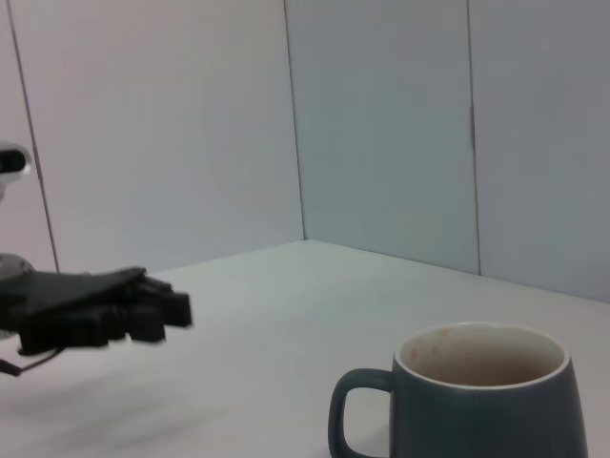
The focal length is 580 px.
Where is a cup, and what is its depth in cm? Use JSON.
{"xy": [479, 390], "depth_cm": 24.3}
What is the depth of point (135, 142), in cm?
84.4
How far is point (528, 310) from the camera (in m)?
0.565
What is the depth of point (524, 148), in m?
0.615
